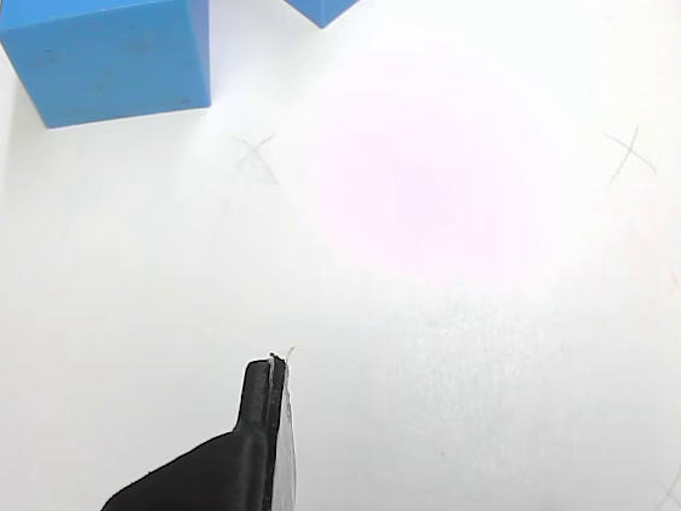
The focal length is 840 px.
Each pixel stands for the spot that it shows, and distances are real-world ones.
Pixel [484, 395] from pixel [520, 394], distance? Roughly is fine. -> 1 centimetre.
Pixel [461, 489] is less than 10 centimetres from camera, true? Write 1 for yes and 0 for no. -> 0
what is distance of pixel [636, 498] to the camera
Roughly is fine. -> 19 centimetres.
Depth estimate for pixel [40, 183], please. Roughly is fine. -> 22 centimetres.
Let me know the depth of pixel [640, 400]. Roughly is fine. -> 20 centimetres.
Pixel [668, 250] is how far from the camera? Roughly is fine. -> 22 centimetres.
